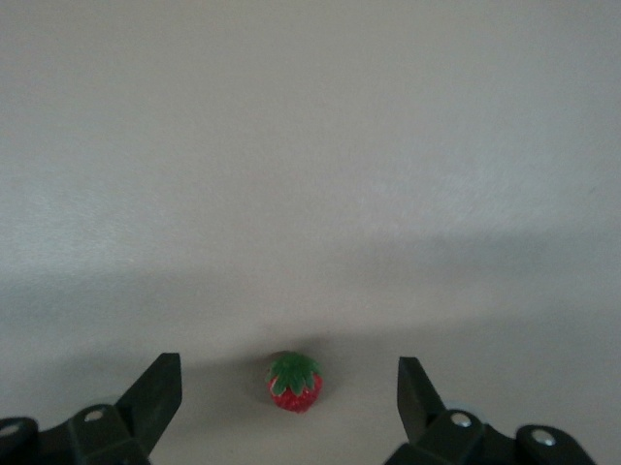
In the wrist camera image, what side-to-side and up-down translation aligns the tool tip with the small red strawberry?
right by 0.0 cm, then down by 1.8 cm
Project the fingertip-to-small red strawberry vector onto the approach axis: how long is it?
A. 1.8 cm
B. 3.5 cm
B
